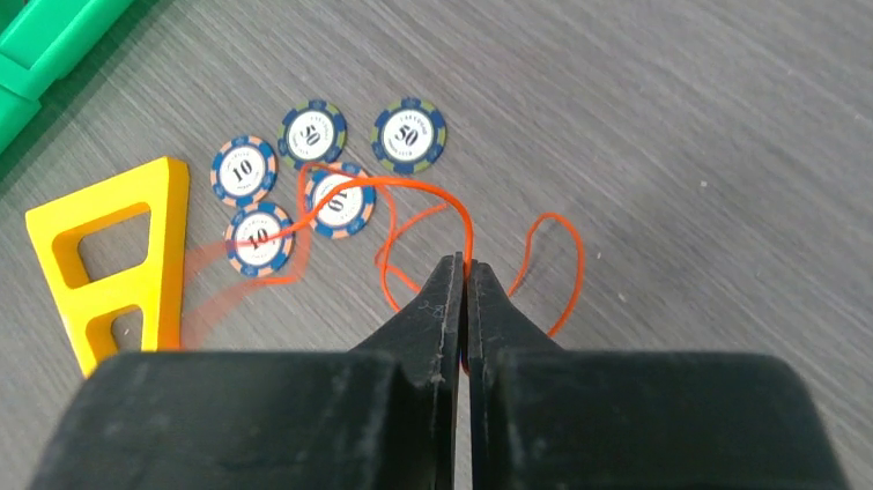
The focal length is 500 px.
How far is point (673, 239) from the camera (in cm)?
22.9
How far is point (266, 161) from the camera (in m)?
0.274
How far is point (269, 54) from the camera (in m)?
0.286
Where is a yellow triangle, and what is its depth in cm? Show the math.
Pixel: (149, 188)
Opposite edges: (53, 298), (184, 247)
Apparent size = √((184 - 53)² + (298 - 247)²) = 141 px
Physical size ≈ 7.7 cm
Distance = focal length · physical size / apparent size = 500 · 7.7 / 141 = 27.3 cm
